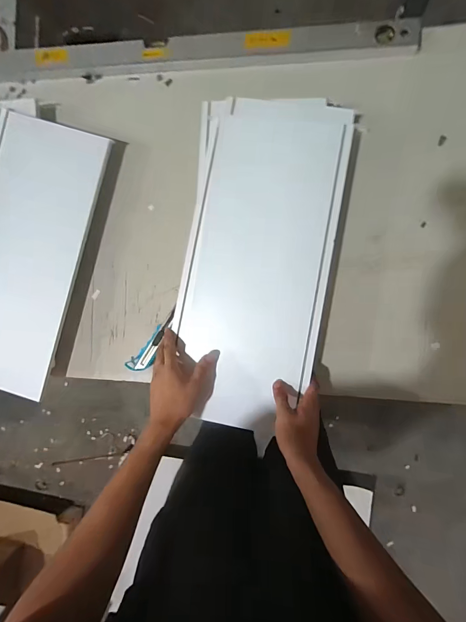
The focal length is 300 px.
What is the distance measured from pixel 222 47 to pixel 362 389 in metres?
0.70

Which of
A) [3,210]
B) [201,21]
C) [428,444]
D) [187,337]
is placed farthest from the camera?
[428,444]

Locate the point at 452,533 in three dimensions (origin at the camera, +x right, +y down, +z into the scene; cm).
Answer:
(114.0, 115.3, 155.5)

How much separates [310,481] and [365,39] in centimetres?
76.9

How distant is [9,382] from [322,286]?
77.0cm

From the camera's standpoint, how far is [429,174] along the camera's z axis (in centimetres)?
56.0

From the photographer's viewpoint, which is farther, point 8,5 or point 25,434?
point 25,434

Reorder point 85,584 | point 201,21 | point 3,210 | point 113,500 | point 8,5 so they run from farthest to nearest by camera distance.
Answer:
point 201,21 > point 8,5 > point 3,210 > point 113,500 > point 85,584

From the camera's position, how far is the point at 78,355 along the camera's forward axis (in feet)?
2.18

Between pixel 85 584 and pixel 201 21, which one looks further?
pixel 201 21

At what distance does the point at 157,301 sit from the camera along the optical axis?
643mm

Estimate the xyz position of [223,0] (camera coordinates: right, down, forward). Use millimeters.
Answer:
(-38, -1257, 1212)

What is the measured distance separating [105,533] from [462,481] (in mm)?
1662

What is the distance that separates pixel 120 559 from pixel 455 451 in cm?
157.8

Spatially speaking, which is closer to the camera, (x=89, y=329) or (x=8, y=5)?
(x=89, y=329)

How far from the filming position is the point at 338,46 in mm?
563

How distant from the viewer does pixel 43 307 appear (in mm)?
776

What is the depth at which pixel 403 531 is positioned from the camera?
132.5cm

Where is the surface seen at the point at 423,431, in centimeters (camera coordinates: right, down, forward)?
(95.3, 60.3, 149.9)

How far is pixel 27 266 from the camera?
72.6cm

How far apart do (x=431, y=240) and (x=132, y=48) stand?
0.70 meters

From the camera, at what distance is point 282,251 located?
55.1 centimetres

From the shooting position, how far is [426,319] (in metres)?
0.57
